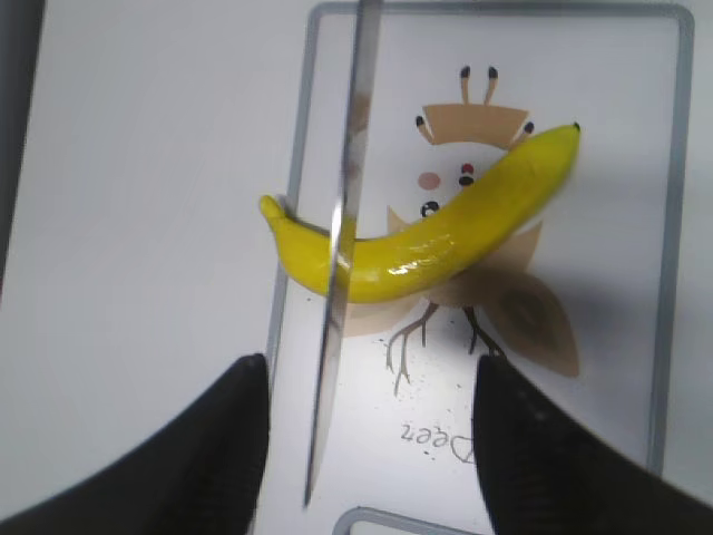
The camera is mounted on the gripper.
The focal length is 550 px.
Where does the knife at (342, 234) sit, left or right, with respect to the gripper? Left.
Would a 32 centimetres advance of the TCP along its approach vector fall short of the knife at (342, 234)? No.
